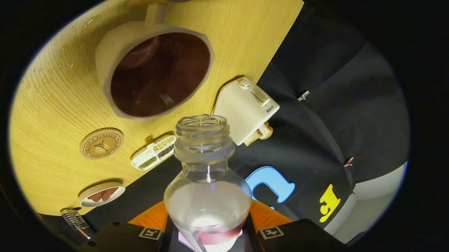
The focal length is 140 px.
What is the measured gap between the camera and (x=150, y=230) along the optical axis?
5.3cm

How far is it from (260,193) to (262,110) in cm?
52.6

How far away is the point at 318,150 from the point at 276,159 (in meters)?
0.406

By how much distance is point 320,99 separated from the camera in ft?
3.104

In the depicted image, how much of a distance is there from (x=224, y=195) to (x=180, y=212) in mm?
34

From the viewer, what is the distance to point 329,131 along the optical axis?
925mm

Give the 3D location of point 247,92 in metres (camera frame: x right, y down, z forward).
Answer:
(0.064, -0.107, 0.369)

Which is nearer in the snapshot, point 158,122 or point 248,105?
point 158,122

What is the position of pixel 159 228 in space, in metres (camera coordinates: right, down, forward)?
(-0.043, 0.080, 0.061)

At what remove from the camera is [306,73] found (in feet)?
2.821

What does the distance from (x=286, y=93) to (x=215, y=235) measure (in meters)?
1.092

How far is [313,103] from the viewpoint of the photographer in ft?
3.280

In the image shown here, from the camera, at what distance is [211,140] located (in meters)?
0.077

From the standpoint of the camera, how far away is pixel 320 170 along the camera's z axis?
751 mm

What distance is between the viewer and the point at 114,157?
0.745ft

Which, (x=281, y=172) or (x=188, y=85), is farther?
(x=281, y=172)

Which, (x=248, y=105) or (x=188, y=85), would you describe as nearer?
(x=188, y=85)
